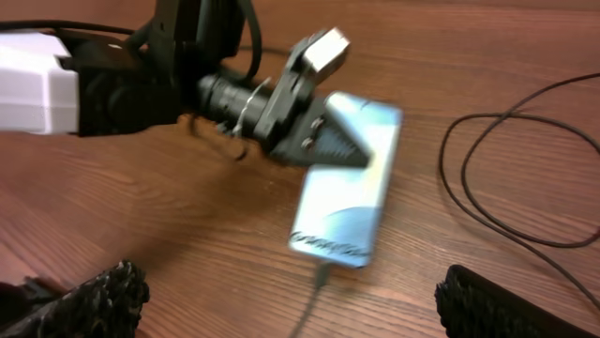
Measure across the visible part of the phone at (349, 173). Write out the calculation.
True size ≈ 16.0 cm
Edge pixels: (327, 260), (368, 100)
Size in the image = √((368 - 327)² + (260 - 100)²) = 165 px
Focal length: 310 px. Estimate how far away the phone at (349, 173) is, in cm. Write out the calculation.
Depth = focal length · true size / size in the image = 310 · 16.0 / 165 = 30.1 cm
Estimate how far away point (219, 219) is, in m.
0.47
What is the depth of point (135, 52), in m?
0.27
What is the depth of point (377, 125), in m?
0.30
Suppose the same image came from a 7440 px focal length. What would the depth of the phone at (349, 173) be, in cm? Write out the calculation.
Depth = focal length · true size / size in the image = 7440 · 16.0 / 165 = 721.5 cm
